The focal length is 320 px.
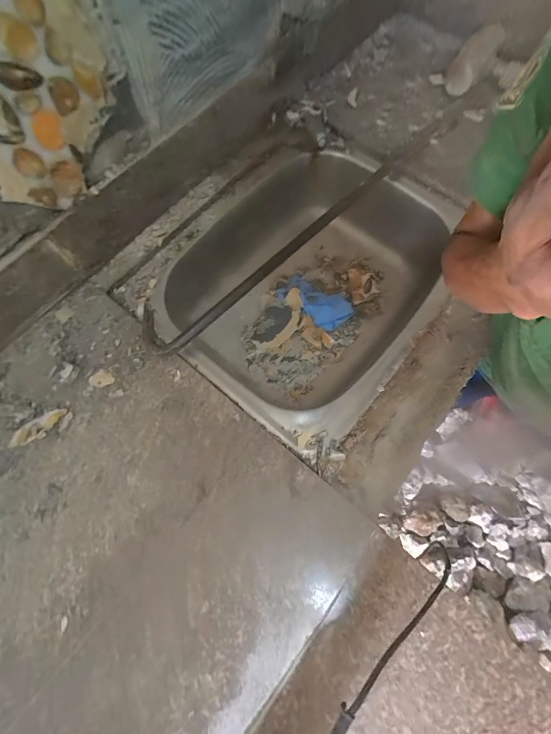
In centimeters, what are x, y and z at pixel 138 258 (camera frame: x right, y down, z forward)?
(-23.8, -18.9, 55.1)

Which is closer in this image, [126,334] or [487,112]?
[126,334]

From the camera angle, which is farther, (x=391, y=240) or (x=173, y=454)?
(x=391, y=240)

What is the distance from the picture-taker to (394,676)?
370 mm

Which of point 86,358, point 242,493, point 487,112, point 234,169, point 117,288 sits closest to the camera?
point 242,493

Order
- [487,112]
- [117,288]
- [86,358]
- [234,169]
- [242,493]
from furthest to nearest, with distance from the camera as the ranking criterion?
[487,112] > [234,169] > [117,288] > [86,358] > [242,493]

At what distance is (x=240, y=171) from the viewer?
0.610 m

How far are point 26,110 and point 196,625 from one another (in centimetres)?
61.4

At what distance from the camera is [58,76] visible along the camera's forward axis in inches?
13.25

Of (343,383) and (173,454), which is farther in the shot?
(343,383)

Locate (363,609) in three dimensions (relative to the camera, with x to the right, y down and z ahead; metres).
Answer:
(0.109, 0.301, 0.394)

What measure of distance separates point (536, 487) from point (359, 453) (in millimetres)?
1156

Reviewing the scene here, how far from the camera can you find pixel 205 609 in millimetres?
391

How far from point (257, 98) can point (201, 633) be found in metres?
0.850

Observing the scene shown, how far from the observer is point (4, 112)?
32.1 cm

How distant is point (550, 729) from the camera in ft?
1.165

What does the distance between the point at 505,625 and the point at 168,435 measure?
1.266 metres

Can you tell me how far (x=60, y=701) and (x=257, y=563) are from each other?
0.263m

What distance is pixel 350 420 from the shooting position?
1.578 ft

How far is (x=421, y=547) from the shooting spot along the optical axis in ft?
3.618

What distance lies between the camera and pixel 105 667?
0.373m

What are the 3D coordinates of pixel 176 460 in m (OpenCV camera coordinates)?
(-0.139, 0.131, 0.445)

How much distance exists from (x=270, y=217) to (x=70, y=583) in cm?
70.0
